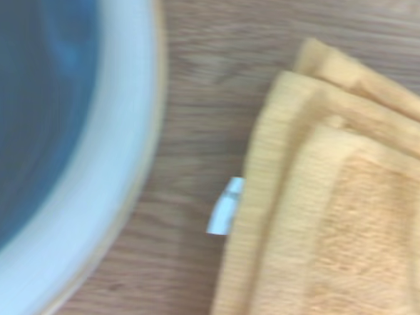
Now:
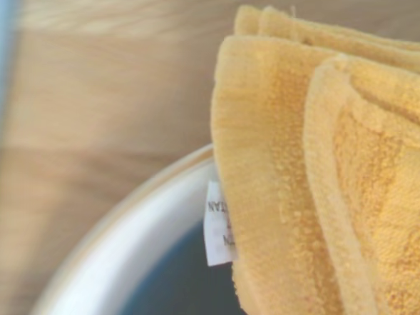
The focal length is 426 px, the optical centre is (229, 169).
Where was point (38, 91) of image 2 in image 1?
out of view
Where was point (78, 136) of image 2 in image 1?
out of view
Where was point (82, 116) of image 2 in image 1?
out of view
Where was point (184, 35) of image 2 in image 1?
out of view
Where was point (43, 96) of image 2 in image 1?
out of view
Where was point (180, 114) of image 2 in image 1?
out of view
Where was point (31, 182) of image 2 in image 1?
out of view
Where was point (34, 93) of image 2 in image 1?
out of view
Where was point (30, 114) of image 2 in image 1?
out of view
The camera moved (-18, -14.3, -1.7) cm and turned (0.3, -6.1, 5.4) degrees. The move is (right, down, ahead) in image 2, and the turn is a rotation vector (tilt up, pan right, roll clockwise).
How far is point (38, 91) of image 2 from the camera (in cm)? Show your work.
In image 1: out of view, so can't triangulate
Estimated depth ≈ 18.5 cm
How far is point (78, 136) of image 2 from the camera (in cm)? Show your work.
In image 1: out of view, so can't triangulate
Estimated depth ≈ 18.5 cm
